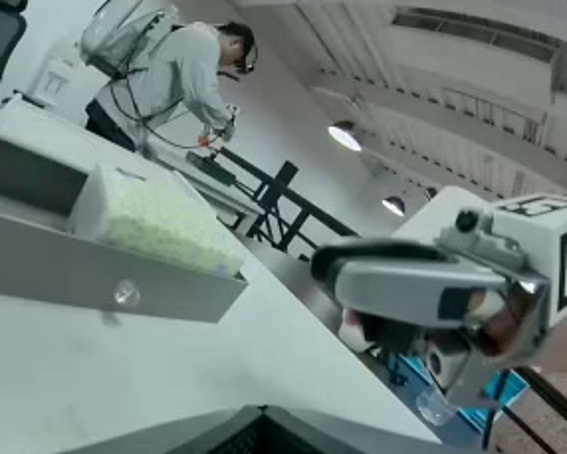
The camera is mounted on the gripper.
What's the straight distance from the box at (x=54, y=260) over to the point at (x=54, y=417)?
=> around 9.9 cm
Does the camera see the point at (x=100, y=213) at a greater distance than the point at (x=54, y=417)?
=> yes
Is the camera more than 9 cm away from the box at (x=54, y=260)?
=> yes
what depth is the point at (x=193, y=64) at
=> around 121.0 cm
Depth to the point at (x=482, y=219), please.
=> around 19.3 cm
Which of the point at (x=526, y=175) and the point at (x=225, y=385) is at the greater distance from the camera?
=> the point at (x=526, y=175)
In this picture, how far from the camera is the point at (x=383, y=46)?
=> around 321.2 cm
